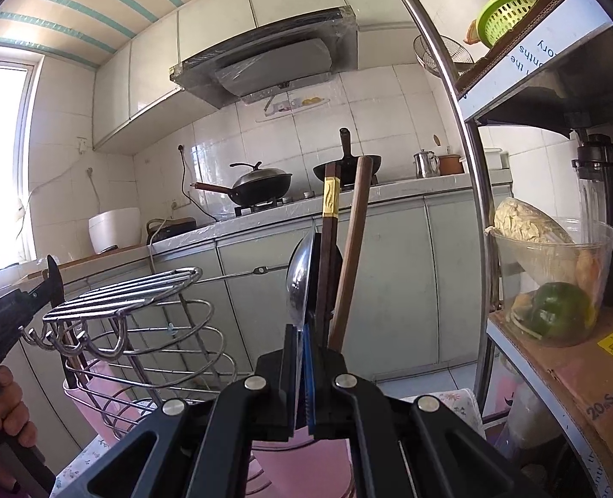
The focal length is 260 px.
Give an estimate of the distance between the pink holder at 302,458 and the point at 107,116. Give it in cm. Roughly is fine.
192
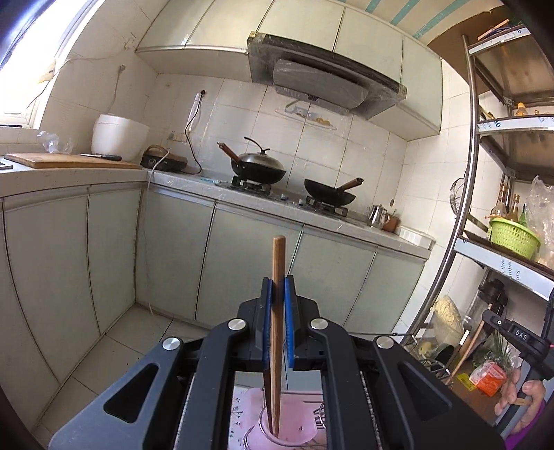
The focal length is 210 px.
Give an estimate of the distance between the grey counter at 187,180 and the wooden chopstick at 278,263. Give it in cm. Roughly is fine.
86
